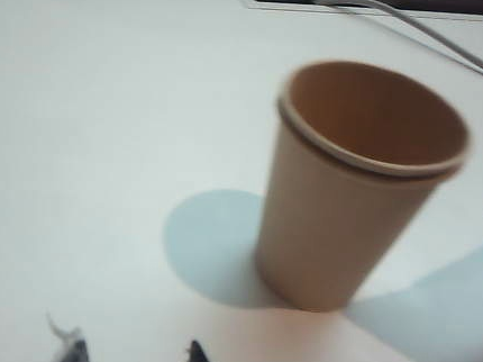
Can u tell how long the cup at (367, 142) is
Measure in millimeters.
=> 110 millimeters
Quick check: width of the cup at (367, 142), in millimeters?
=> 62 millimeters
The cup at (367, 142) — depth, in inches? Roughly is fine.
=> 10 inches
